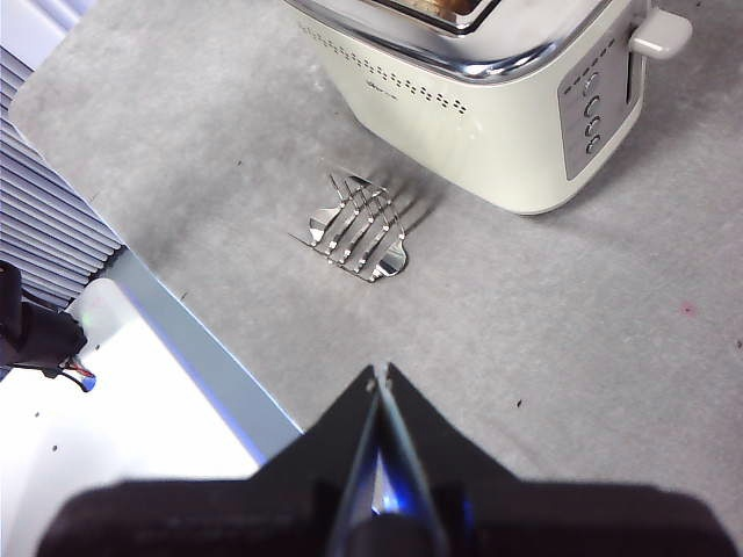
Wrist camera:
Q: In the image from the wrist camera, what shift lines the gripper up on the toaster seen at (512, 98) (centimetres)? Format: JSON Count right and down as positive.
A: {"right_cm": 7.2, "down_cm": -5.9}
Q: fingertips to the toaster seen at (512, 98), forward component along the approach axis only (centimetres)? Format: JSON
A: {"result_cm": 20.2}
